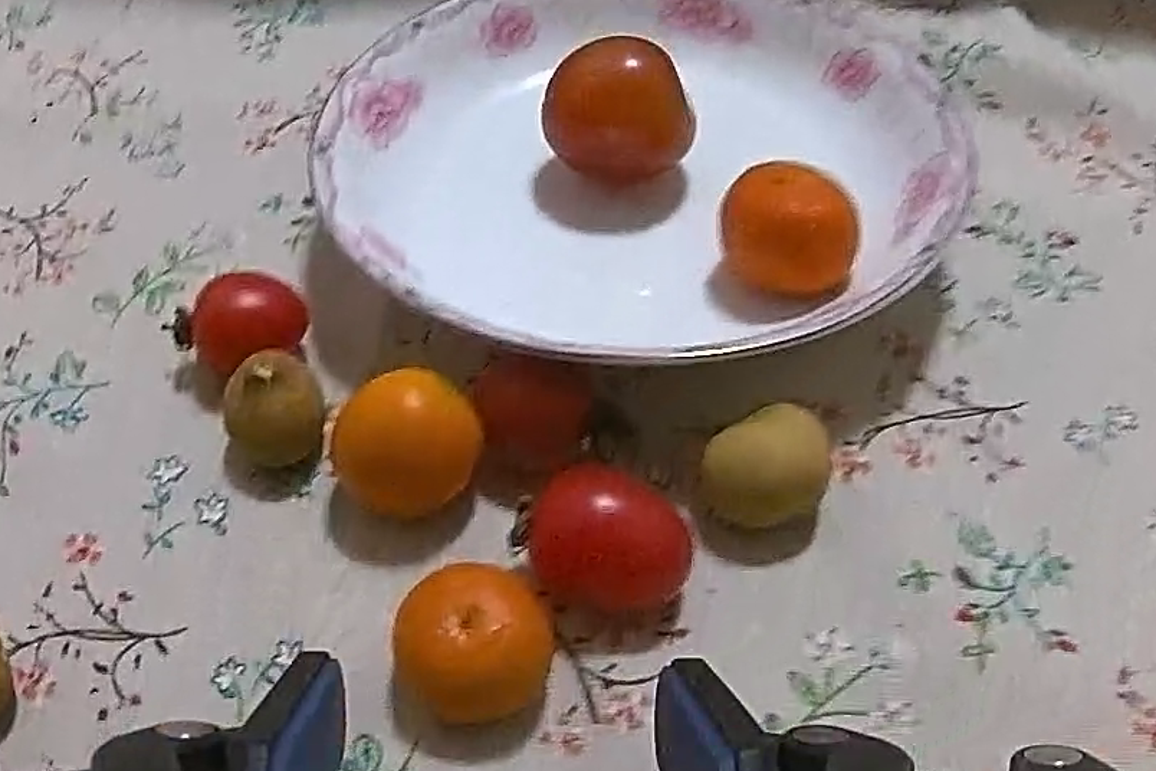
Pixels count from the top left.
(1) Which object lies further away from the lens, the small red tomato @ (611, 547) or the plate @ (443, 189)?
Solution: The plate, by depth.
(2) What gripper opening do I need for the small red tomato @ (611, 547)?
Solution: Maybe 1.3 inches.
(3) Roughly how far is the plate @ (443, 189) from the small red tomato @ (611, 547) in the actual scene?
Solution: My estimate is 5.3 inches.
